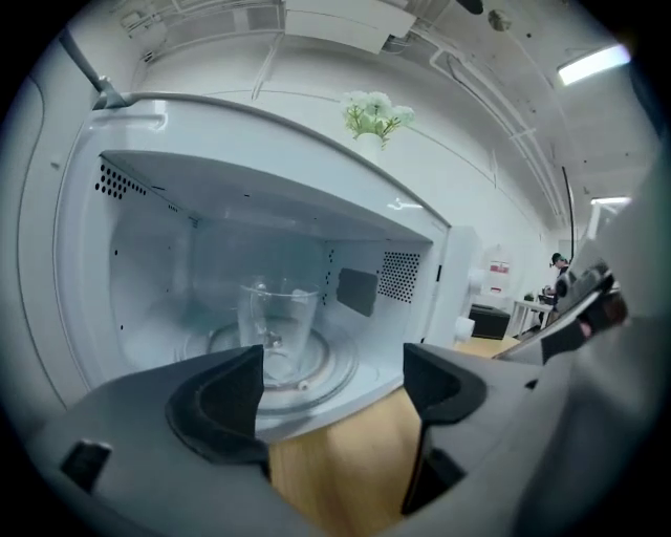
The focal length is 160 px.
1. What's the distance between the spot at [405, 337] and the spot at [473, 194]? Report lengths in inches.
74.5 inches
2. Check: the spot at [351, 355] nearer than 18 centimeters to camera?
nope
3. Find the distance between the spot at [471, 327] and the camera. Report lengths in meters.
0.183 meters
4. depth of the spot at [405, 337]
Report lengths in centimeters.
19.2 centimeters
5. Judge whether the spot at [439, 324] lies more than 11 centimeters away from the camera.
yep
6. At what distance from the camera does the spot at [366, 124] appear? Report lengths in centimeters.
27.2 centimeters
